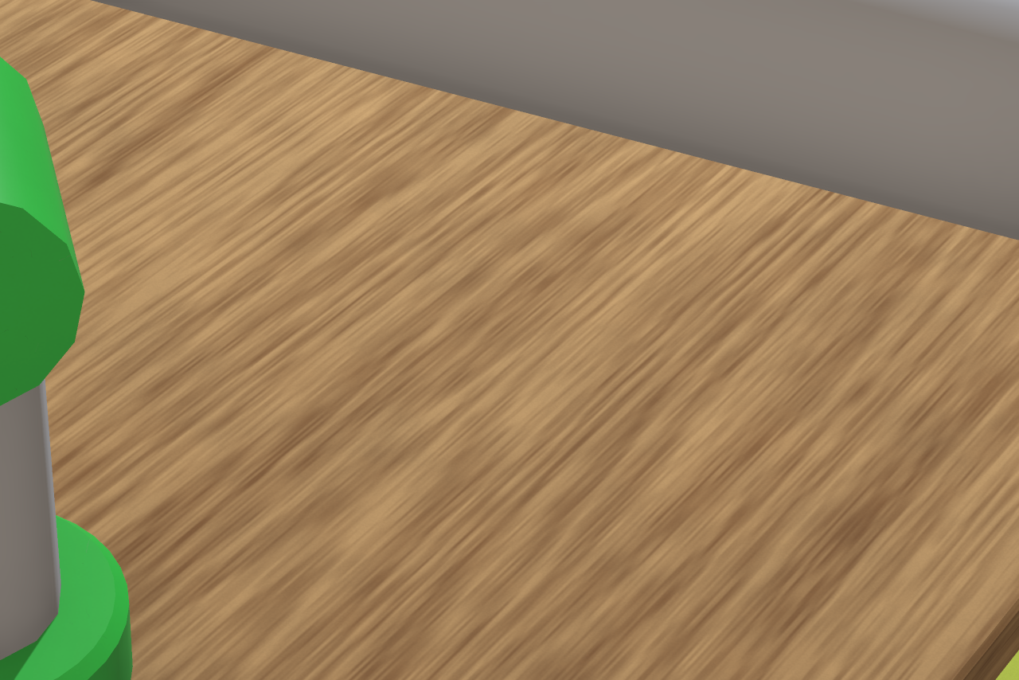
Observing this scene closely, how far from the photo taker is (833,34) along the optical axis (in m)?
0.59

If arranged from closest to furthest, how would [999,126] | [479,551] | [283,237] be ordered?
[999,126]
[479,551]
[283,237]

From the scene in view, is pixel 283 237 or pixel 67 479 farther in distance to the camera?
pixel 283 237

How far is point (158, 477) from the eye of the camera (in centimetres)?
92.0

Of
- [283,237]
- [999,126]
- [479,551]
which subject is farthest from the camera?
[283,237]

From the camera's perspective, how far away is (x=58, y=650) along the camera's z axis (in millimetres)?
804

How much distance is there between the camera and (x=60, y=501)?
35.77 inches

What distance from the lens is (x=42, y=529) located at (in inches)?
31.07

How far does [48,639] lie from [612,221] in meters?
0.33

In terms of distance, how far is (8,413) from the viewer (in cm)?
75.0

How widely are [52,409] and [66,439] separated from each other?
1.7 centimetres

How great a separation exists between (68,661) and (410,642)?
0.12 meters

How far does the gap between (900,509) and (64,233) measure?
34.6 cm

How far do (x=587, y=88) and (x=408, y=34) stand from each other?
4.2 cm

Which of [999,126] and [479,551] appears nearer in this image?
[999,126]

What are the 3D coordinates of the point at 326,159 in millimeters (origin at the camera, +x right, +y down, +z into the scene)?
(-74, -72, 1076)

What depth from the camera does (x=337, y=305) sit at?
1.00 metres

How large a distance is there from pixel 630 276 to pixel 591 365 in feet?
0.19

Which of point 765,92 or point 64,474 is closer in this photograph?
point 765,92

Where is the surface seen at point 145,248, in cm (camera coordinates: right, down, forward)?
(-13.9, -3.5, 102.4)

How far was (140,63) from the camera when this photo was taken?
3.695 ft

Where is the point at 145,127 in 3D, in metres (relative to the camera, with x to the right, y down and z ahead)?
(-0.148, -0.086, 1.088)

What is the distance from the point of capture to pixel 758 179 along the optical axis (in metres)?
1.08
